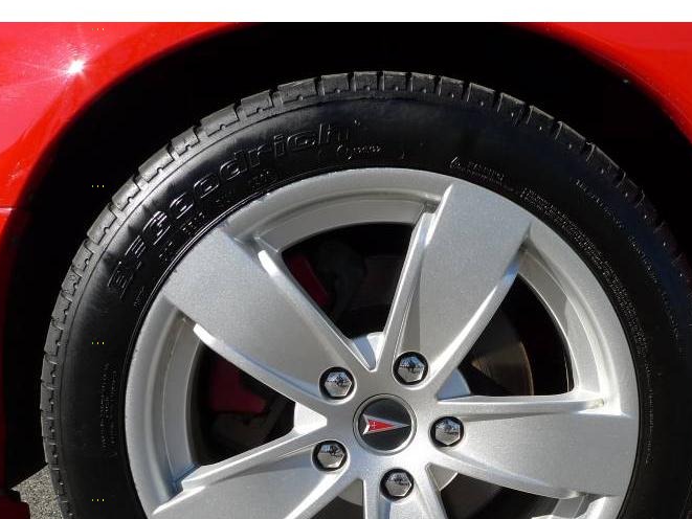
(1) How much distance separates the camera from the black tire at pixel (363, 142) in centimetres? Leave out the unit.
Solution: 112.8
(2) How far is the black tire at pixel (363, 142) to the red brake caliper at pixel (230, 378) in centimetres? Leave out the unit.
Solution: 28.7
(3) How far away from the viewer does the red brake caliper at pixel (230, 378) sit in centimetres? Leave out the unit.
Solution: 124.6
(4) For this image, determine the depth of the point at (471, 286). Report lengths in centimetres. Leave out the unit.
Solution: 114.9
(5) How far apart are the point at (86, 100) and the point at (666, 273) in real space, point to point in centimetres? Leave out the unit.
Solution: 56.4
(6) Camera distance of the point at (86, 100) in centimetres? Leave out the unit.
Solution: 110.9
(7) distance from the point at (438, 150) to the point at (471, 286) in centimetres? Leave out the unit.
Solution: 13.1
